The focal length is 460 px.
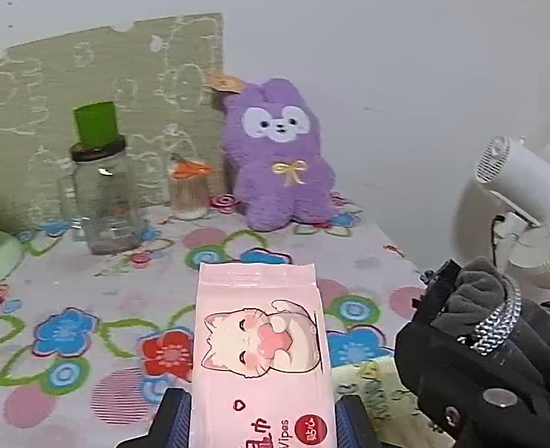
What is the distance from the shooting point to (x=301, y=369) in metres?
0.121

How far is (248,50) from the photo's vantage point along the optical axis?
63.7 cm

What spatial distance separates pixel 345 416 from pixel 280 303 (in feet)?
0.146

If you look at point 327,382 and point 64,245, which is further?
point 64,245

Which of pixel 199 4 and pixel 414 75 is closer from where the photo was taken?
pixel 199 4

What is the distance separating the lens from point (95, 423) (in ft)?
1.022

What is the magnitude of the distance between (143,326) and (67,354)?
81 millimetres

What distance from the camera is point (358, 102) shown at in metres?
0.715

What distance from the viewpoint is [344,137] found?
73.3 centimetres

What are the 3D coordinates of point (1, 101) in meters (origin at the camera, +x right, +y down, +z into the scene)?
(-0.393, -0.191, 0.561)

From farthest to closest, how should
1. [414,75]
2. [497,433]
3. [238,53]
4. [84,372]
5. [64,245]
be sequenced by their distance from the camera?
1. [414,75]
2. [238,53]
3. [64,245]
4. [84,372]
5. [497,433]

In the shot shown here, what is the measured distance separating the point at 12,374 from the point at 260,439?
36.1 cm

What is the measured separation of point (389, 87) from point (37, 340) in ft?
2.071

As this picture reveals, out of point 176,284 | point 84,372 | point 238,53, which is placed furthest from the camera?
point 238,53

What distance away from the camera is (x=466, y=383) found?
0.089 m

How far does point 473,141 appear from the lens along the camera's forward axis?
0.802m

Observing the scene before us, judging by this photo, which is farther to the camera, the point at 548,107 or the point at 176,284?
the point at 548,107

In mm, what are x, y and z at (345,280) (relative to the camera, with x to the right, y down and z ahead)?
(76, 60, 483)

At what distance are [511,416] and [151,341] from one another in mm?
378

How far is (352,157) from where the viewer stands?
0.753 metres

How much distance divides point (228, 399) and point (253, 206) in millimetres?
479

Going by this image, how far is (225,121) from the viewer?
26.50 inches

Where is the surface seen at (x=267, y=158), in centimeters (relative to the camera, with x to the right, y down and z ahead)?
(-0.9, -8.4, 58.4)
